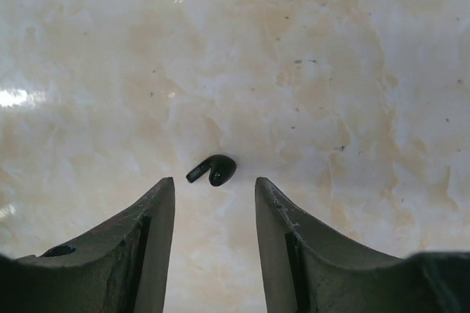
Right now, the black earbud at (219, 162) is 4.8 centimeters from the gripper tips.
